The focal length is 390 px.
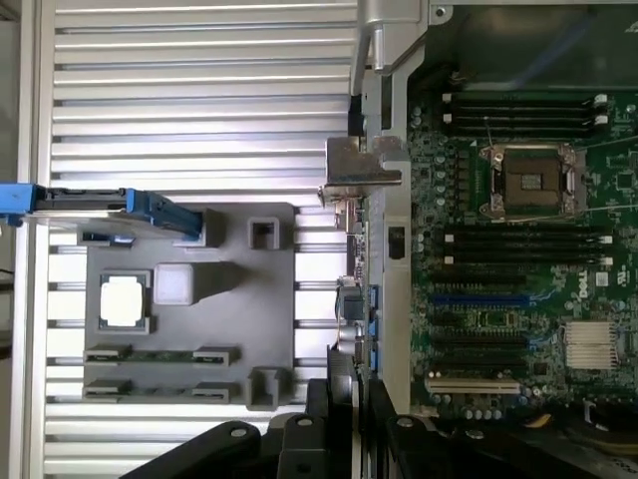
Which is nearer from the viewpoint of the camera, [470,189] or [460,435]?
[460,435]

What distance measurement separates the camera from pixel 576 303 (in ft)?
1.238

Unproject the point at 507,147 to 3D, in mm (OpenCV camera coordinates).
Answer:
(187, -96, 384)

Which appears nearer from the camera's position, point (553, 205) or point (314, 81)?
point (553, 205)

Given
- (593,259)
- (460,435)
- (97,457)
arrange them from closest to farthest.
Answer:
(460,435)
(593,259)
(97,457)

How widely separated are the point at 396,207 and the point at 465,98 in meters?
0.218

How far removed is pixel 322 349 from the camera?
15.79 inches

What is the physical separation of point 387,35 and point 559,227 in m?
0.261

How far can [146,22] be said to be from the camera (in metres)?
0.426

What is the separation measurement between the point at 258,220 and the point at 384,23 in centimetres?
19.3

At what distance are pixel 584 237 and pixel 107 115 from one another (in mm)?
507

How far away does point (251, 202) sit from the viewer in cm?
41.0

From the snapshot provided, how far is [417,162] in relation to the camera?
1.266ft

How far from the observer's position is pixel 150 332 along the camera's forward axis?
391mm

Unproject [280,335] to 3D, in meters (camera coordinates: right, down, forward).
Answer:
(-0.038, 0.093, 0.398)

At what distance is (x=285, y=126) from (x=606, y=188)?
1.072 ft

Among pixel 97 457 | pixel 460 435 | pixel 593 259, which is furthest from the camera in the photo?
pixel 97 457

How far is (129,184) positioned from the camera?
0.417 metres

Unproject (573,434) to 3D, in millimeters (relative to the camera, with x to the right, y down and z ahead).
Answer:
(231, 172, 350)

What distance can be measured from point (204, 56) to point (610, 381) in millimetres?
526

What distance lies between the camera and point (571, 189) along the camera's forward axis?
0.377 metres

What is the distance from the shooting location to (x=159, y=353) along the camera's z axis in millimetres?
390

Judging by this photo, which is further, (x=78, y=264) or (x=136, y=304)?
(x=78, y=264)
